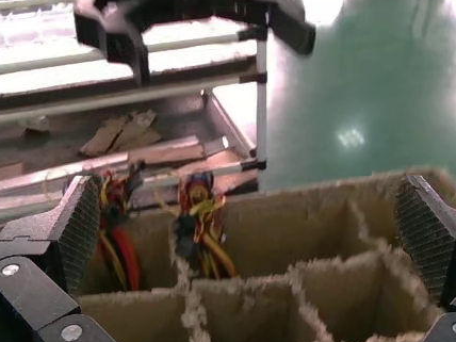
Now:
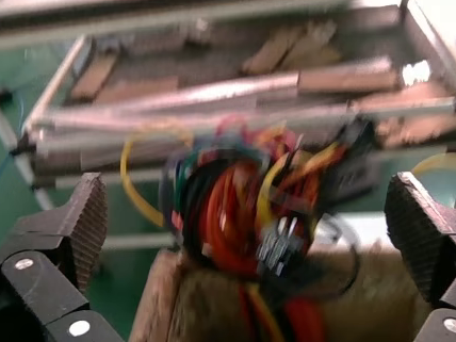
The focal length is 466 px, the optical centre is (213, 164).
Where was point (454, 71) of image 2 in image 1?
[242, 142]
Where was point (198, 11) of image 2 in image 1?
[41, 107]
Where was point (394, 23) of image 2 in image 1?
[199, 109]
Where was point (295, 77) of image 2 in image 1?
[125, 155]
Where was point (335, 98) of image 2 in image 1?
[157, 169]
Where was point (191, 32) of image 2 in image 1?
[30, 123]
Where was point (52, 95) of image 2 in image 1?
out of view
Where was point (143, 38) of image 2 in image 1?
out of view
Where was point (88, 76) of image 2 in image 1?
out of view
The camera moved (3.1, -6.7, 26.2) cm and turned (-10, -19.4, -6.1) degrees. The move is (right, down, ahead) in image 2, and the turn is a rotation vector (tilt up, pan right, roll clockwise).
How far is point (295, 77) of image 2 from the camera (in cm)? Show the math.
In image 1: (125, 155)
Lens distortion: small
Corrected for the turn = (125, 155) rotated by (10, 19.4, 6.1) degrees = (290, 71)
Disparity in y = 71 - 77 = -6 px, too small to triangulate
Estimated depth: about 125.4 cm
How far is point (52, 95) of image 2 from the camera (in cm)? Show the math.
In image 1: out of view, so can't triangulate
Estimated depth: about 134.3 cm
